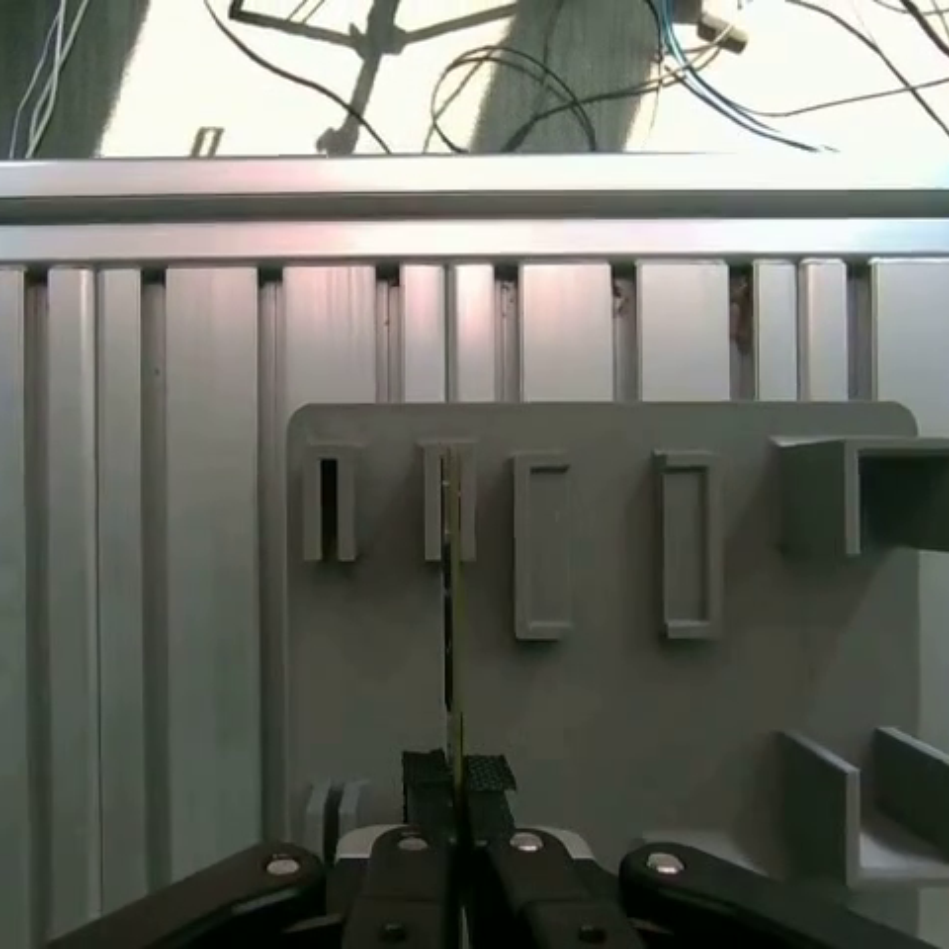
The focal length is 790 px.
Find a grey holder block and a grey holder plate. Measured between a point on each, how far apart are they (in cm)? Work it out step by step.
Grey holder block: at (890, 473), depth ~ 24.5 cm
Grey holder plate: at (689, 661), depth ~ 25.5 cm
Difference across the image ~ 8.6 cm
Depth difference = 25.5 - 24.5 = 1.0 cm
Distance = sqrt(difference across the image**2 + depth difference**2) = sqrt(8.6**2 + 1.0**2) = 8.7 cm
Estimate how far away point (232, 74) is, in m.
1.099
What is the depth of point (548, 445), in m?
0.255
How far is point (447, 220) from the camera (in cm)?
26.5
